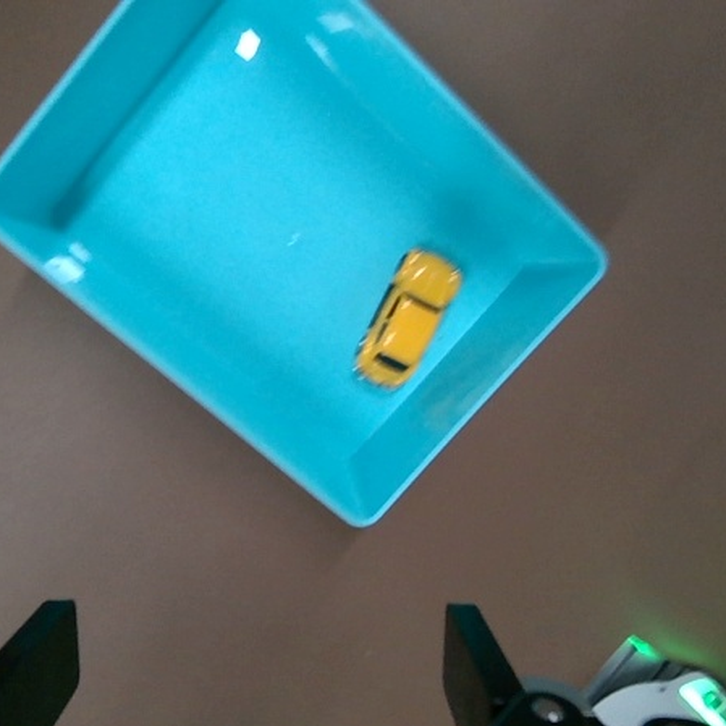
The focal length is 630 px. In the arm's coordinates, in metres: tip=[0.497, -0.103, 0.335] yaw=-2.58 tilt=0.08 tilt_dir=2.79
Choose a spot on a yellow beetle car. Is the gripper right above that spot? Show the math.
Yellow beetle car: at (426, 283)
Spot straight below the gripper: (271, 390)
Offset right in the picture ~ 0.117 m
Offset up in the picture ~ 0.084 m
Picture right, in the arm's axes = (cos(yaw), sin(yaw)) = (cos(-2.58), sin(-2.58)) = (-0.846, -0.533)
Picture up, in the arm's axes = (-sin(yaw), cos(yaw)) = (0.533, -0.846)
Move = offset right * picture right + offset up * picture up = 0.117 * (-0.846, -0.533) + 0.084 * (0.533, -0.846) = (-0.054, -0.133) m
New position = tip + move = (0.497, -0.103) + (-0.054, -0.133) = (0.443, -0.236) m
Distance to move = sqrt((-0.054)**2 + (-0.133)**2) = 0.144 m
Lined up (within 0.02 m)? 0.144 >= 0.02, so no
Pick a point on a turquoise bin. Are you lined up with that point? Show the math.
Turquoise bin: at (220, 185)
Spot straight below the gripper: (271, 390)
Offset right in the picture ~ -0.035 m
Offset up in the picture ~ 0.158 m
Picture right, in the arm's axes = (cos(yaw), sin(yaw)) = (cos(-2.58), sin(-2.58)) = (-0.846, -0.533)
Picture up, in the arm's axes = (-sin(yaw), cos(yaw)) = (0.533, -0.846)
Move = offset right * picture right + offset up * picture up = -0.035 * (-0.846, -0.533) + 0.158 * (0.533, -0.846) = (0.114, -0.115) m
New position = tip + move = (0.497, -0.103) + (0.114, -0.115) = (0.611, -0.218) m
Distance to move = sqrt(0.114**2 + (-0.115)**2) = 0.162 m
Lined up (within 0.02 m)? 0.162 >= 0.02, so no
